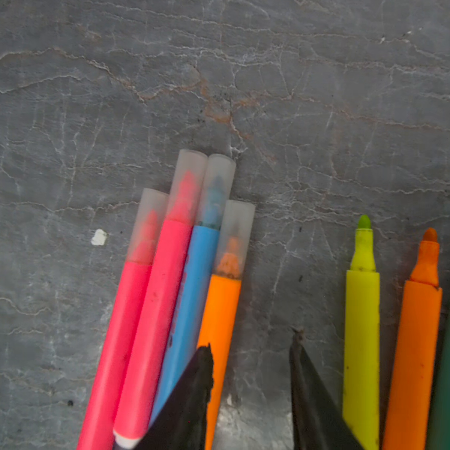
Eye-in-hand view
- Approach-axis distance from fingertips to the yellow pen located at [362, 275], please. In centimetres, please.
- 3.3 cm
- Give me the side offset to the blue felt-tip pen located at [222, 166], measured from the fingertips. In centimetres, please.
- left: 1.1 cm
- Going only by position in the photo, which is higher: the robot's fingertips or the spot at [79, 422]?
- the robot's fingertips
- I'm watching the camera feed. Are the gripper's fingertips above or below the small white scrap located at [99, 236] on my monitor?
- below
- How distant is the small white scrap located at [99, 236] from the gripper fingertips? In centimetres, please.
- 10.2 cm
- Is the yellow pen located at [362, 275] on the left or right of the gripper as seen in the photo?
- right
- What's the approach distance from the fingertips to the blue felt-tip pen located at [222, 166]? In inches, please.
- 2.6 in
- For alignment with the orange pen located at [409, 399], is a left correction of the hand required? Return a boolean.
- false
